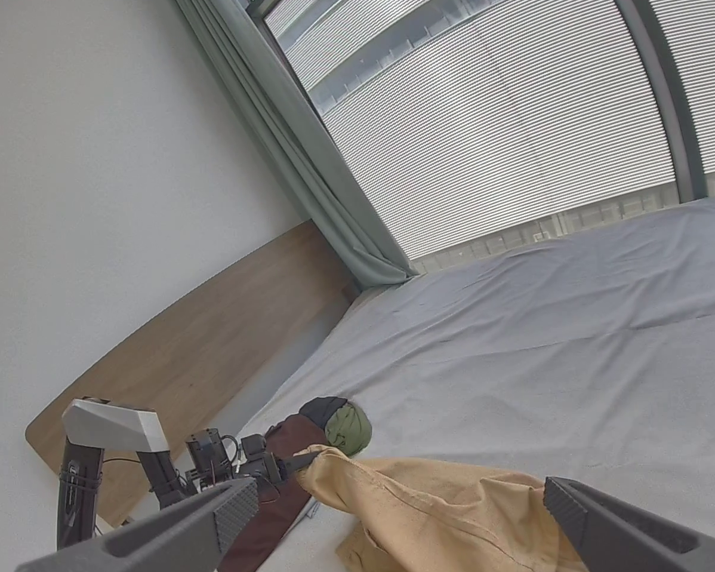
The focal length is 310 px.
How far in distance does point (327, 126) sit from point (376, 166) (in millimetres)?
316

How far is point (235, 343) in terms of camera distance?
3.748ft

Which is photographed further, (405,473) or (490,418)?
(490,418)

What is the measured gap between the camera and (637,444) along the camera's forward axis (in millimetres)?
286

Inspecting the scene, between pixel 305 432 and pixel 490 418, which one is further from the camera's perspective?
pixel 305 432

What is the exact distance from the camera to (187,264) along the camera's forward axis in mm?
1157

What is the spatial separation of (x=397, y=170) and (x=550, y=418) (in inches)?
47.63

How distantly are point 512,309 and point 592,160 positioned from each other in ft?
2.496

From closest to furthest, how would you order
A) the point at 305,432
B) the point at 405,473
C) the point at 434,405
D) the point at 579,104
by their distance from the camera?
the point at 405,473, the point at 434,405, the point at 305,432, the point at 579,104

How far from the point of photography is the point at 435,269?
1.480 m

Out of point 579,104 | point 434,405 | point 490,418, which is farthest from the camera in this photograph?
point 579,104

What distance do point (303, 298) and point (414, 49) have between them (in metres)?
1.171

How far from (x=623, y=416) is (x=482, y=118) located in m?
1.161

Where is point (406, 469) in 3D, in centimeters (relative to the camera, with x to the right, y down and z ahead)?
(7.0, 27.9, 41.9)

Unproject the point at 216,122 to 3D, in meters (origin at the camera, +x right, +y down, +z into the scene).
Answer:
(-0.717, -0.824, 1.433)

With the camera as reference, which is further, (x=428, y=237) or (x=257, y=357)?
(x=428, y=237)

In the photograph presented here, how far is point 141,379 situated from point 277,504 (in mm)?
645

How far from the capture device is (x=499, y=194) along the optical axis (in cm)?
120.0

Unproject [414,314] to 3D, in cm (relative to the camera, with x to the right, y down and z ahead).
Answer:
(20.3, 10.2, 109.0)

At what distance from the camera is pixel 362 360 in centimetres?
98.5

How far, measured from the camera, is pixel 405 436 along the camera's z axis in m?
0.587

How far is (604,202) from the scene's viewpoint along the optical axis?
0.994m

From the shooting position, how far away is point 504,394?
0.532 meters
